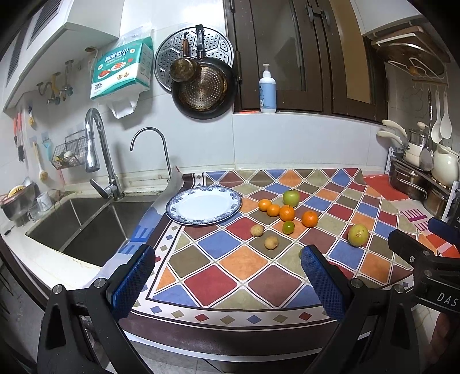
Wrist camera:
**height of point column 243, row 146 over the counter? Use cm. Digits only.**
12.9

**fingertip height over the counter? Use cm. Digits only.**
16.4

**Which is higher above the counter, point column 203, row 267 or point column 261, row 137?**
point column 261, row 137

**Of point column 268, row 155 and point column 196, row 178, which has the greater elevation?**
point column 268, row 155

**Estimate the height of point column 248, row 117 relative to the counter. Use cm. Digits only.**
23.4

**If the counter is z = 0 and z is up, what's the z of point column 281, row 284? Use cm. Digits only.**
0.0

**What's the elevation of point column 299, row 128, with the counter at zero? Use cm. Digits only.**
19.5

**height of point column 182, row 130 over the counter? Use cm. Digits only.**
20.8

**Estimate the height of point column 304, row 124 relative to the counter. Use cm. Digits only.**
21.0

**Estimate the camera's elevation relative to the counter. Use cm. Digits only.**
25.3

